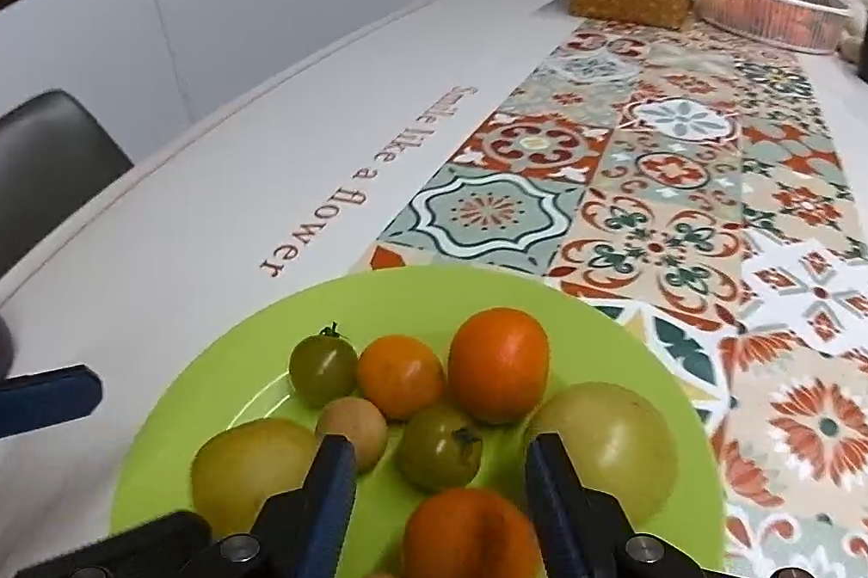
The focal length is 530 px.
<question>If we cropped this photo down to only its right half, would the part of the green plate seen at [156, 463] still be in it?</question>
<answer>No.</answer>
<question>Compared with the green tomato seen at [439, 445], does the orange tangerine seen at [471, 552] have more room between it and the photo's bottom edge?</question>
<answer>No.</answer>
